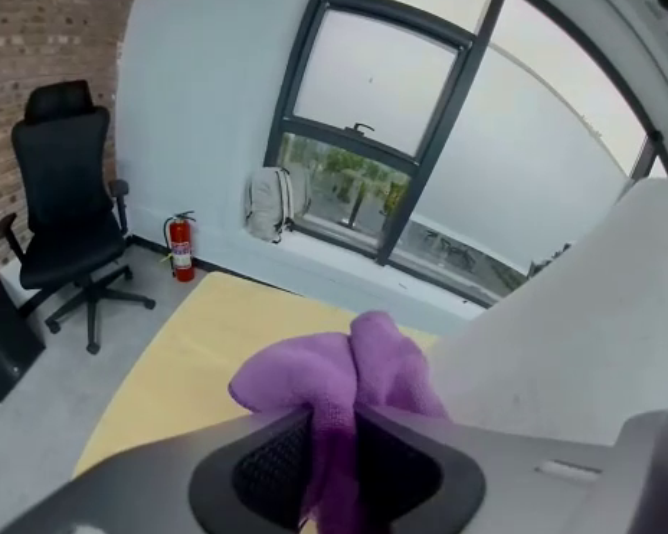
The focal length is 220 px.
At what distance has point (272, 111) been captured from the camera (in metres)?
1.12

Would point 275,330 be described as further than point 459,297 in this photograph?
No

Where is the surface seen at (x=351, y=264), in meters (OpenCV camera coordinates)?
(0.116, -0.020, 1.405)

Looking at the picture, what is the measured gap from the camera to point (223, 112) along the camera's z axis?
3.155 ft

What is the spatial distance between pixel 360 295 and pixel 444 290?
718mm

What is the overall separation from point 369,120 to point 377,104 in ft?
0.35

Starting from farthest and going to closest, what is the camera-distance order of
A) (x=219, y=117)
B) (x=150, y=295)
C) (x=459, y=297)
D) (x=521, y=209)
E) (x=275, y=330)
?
(x=459, y=297) → (x=521, y=209) → (x=150, y=295) → (x=219, y=117) → (x=275, y=330)

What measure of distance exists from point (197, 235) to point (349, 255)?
1040 millimetres

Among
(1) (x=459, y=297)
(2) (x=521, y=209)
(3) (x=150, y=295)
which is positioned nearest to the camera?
(3) (x=150, y=295)

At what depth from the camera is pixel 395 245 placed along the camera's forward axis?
1.45m

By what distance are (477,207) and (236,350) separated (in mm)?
1594

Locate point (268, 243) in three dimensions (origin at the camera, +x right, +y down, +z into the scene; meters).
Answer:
(-0.399, -0.146, 1.299)

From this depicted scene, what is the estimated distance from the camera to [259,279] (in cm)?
143.8

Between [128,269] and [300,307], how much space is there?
4.830ft

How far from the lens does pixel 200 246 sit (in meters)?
1.37

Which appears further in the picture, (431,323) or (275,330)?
(431,323)

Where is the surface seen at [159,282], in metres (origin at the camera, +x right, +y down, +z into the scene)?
(-1.165, 0.075, 1.209)

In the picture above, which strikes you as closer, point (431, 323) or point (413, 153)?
point (413, 153)

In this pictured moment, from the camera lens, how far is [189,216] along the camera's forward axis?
3.888ft

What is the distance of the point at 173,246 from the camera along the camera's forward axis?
3.817 ft

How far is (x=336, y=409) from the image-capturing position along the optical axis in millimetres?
87

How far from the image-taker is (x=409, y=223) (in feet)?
4.93

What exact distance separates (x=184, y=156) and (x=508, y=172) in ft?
6.52
